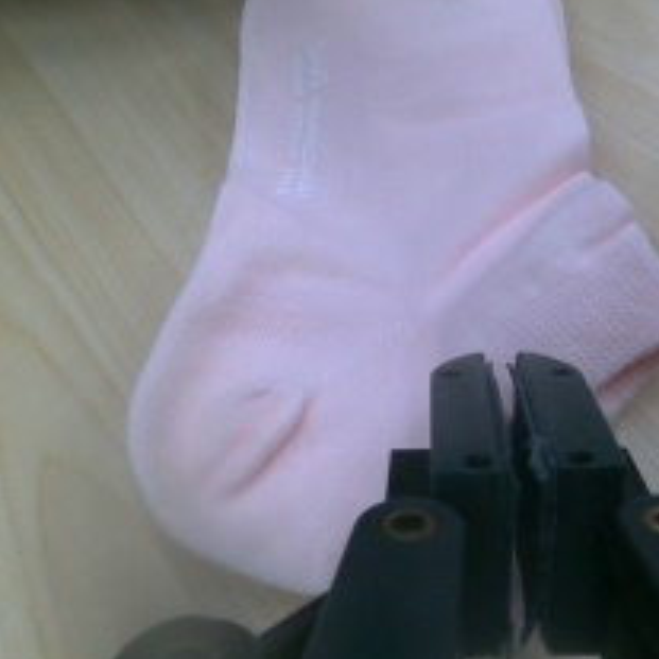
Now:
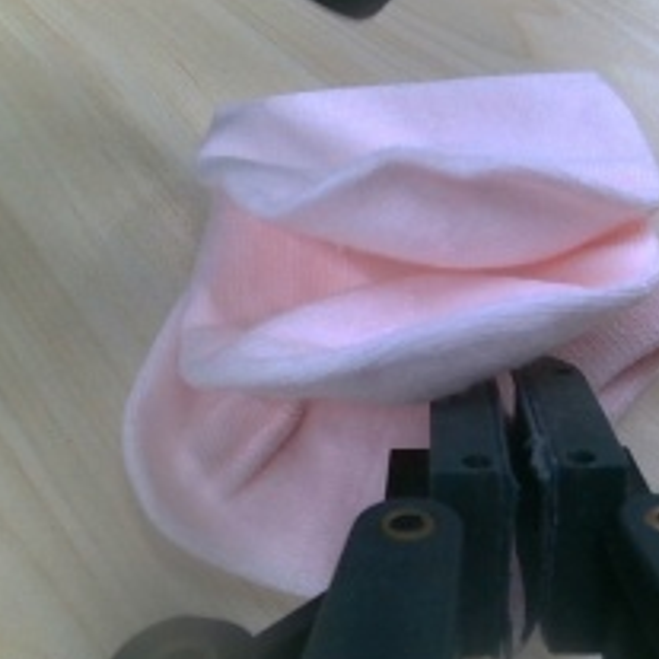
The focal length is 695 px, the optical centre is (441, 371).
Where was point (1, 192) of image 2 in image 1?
[61, 102]
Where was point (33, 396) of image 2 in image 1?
[89, 274]
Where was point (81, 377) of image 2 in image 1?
[131, 259]
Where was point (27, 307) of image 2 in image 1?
[84, 200]
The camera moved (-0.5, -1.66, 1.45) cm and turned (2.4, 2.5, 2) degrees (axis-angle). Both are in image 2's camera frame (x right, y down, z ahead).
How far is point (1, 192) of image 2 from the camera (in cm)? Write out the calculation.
Match in image 1: (61, 102)
Lens distortion: small
Corrected for the turn = (61, 102) rotated by (-2.4, -2.5, -2) degrees = (18, 143)
Disparity in y = 143 - 192 = -49 px
Pixels from centre = 143 - 371 = -228 px
Depth = (focal length * move down - pixels from centre * move ahead) / disparity = (695 * (-1.66) - (-228) * 1.45) / (-49) = (-1153.7 - (-330.6)) / (-49) = -823.1 / (-49) = 16.8 cm
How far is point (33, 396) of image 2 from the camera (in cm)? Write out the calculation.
Match in image 1: (89, 274)
Lens distortion: small
Corrected for the turn = (89, 274) rotated by (-2.4, -2.5, -2) degrees = (49, 315)
Disparity in y = 315 - 396 = -81 px
Pixels from centre = 315 - 371 = -56 px
Depth = (focal length * move down - pixels from centre * move ahead) / disparity = (695 * (-1.66) - (-56) * 1.45) / (-81) = (-1153.7 - (-81.2)) / (-81) = -1072.5 / (-81) = 13.2 cm
